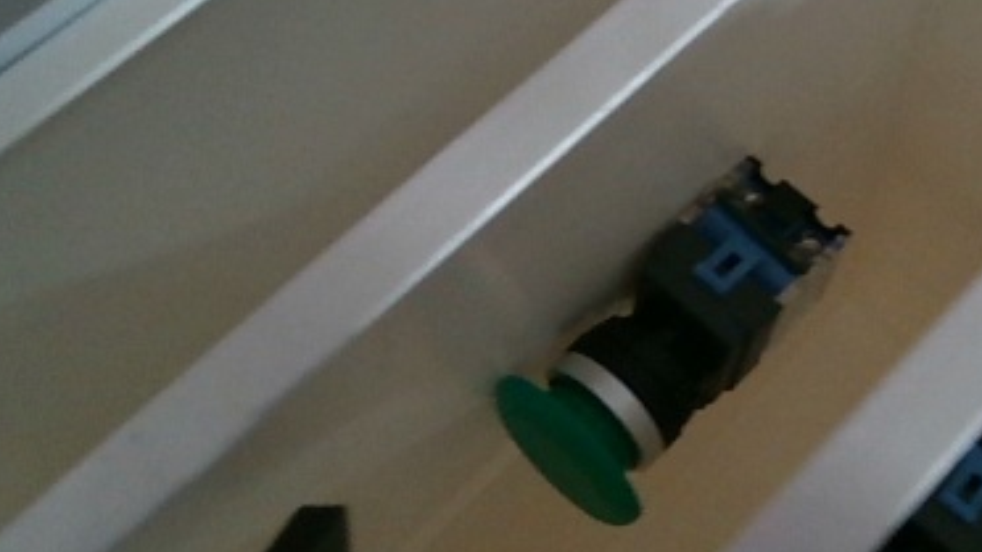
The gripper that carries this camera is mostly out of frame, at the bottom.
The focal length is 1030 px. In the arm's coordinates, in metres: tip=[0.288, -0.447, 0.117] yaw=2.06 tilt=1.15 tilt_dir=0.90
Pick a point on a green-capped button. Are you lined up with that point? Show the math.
Green-capped button: at (608, 450)
Spot straight below the gripper: (438, 382)
Offset right in the picture ≈ 0.017 m
Offset up in the picture ≈ -0.038 m
Picture right, in the arm's axes = (cos(yaw), sin(yaw)) = (cos(2.06), sin(2.06)) = (-0.470, 0.883)
Picture up, in the arm's axes = (-sin(yaw), cos(yaw)) = (-0.883, -0.470)
Move = offset right × picture right + offset up × picture up = 0.017 × (-0.470, 0.883) + (-0.038) × (-0.883, -0.470) = (0.026, 0.033) m
New position = tip + move = (0.288, -0.447) + (0.026, 0.033) = (0.314, -0.414) m
Distance to move = √(0.026² + 0.033²) = 0.042 m
Lined up (within 0.02 m)? 0.042 ≥ 0.02, so no
